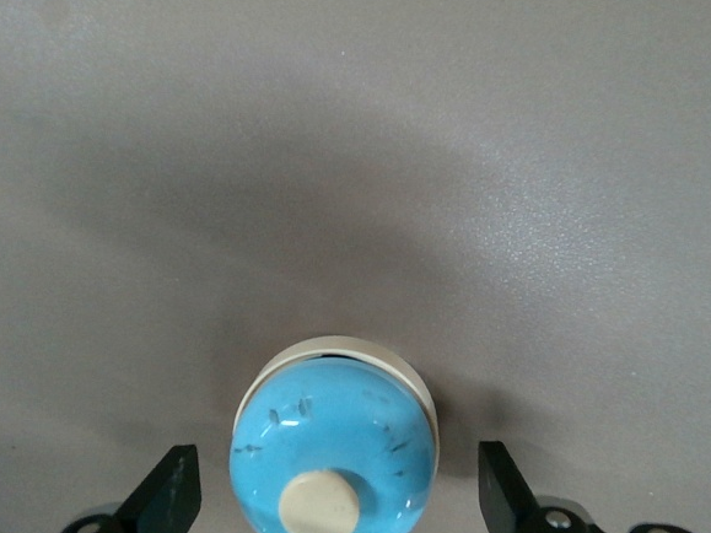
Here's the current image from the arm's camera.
Q1. How far into the scene is the point at column 639, row 237, counting from the camera in cm? No need to be exact.
A1. 14 cm

Q2. how far away is the point at column 260, row 249 from the camera in this shot
[cm] No need to be exact.
A2. 15 cm

Q3. I'd like the distance from the camera to the point at column 576, row 273. [cm] No need to be exact.
A3. 14 cm

Q4. If I'm looking through this camera, how far away is the point at column 691, row 469 in cm? No need to be exact.
A4. 14 cm

Q5. What distance separates the point at column 177, row 98 from the camera in cm? No need to be exact.
A5. 14 cm

Q6. depth from camera for the point at column 287, row 77
[cm] No need to be exact.
A6. 14 cm

Q7. How far away from the viewer does the point at column 441, row 155 sit in cm? No need to be exact.
A7. 14 cm

